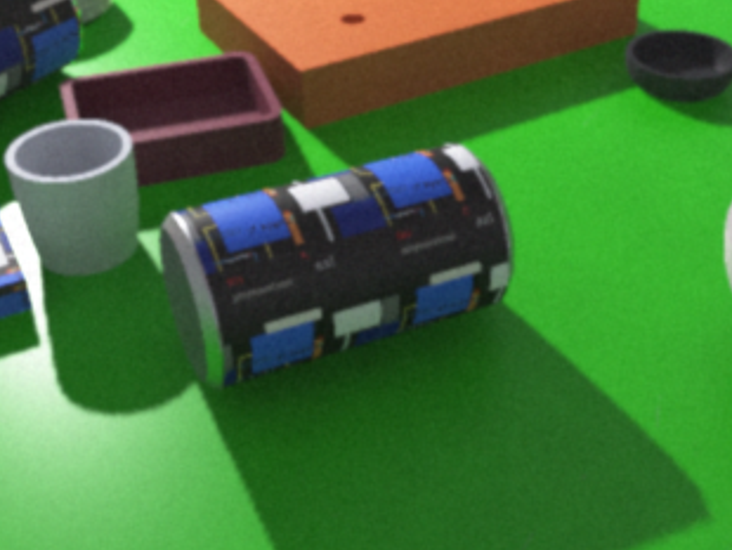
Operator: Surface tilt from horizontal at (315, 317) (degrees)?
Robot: approximately 84 deg
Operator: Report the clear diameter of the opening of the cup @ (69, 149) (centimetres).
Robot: approximately 4 centimeters
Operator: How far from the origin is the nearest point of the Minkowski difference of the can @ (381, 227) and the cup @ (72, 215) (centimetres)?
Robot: approximately 5 centimeters
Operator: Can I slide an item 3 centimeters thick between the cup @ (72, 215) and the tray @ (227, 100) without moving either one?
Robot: no
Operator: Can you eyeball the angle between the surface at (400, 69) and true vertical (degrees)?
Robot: approximately 0 deg
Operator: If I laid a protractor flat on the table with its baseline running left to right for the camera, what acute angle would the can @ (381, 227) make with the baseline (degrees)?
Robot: approximately 23 deg
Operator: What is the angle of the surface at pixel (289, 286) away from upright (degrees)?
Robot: approximately 31 deg
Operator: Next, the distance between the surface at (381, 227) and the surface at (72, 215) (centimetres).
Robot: approximately 14 centimeters
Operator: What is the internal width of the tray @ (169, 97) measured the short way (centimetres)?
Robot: approximately 7 centimeters
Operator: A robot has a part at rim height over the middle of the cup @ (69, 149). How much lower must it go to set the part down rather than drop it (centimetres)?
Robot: approximately 4 centimeters
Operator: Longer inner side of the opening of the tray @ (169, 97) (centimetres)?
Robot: approximately 9 centimeters
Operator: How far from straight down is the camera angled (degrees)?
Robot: approximately 54 deg
